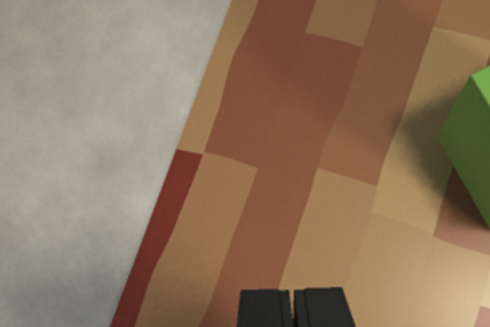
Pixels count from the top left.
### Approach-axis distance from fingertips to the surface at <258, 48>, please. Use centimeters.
Close to 20.6 centimeters.

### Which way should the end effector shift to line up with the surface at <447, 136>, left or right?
right

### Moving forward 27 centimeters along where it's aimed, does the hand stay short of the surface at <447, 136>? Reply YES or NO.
NO.

